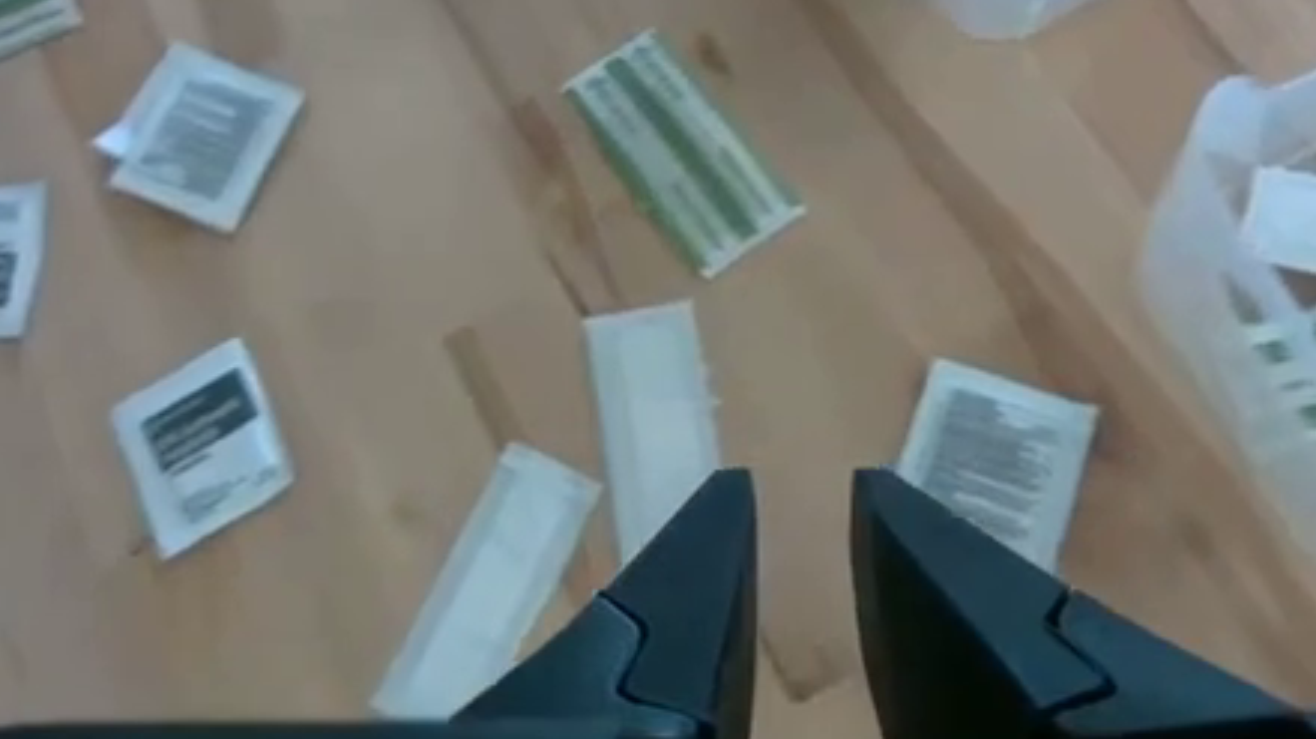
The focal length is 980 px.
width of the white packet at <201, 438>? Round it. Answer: 5 centimeters.
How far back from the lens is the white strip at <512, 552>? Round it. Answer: 30 centimeters.
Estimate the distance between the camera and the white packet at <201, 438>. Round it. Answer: 32 centimeters.
